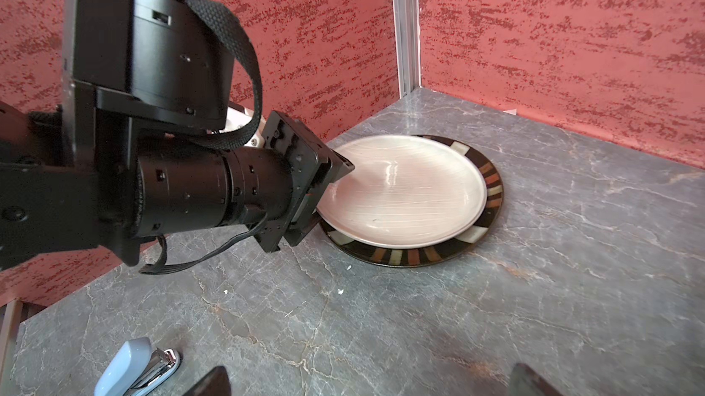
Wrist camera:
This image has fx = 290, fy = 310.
Query: If an object at the centre and the light blue stapler were listed from left to right, would the light blue stapler be listed after or before the centre object?
Result: before
Query: To move the light blue stapler toward the middle of the image, do I slide it left or right?
Result: right
